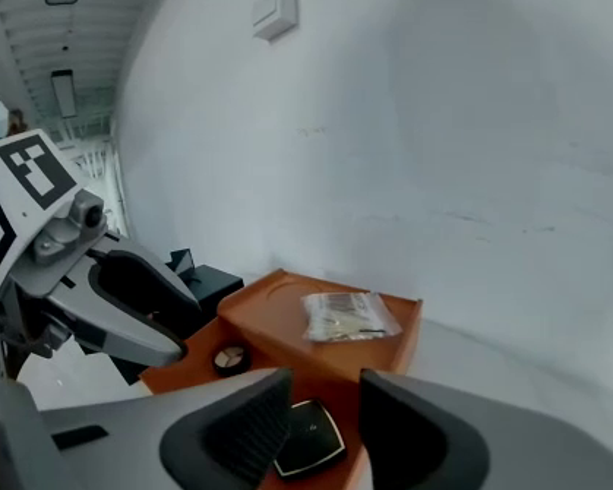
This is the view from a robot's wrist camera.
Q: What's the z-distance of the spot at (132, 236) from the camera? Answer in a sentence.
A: The camera depth at the spot at (132, 236) is 3.000 m.
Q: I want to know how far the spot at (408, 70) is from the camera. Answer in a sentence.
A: The photo places the spot at (408, 70) at a depth of 0.247 m.
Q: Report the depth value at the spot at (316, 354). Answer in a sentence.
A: The camera depth at the spot at (316, 354) is 0.202 m.
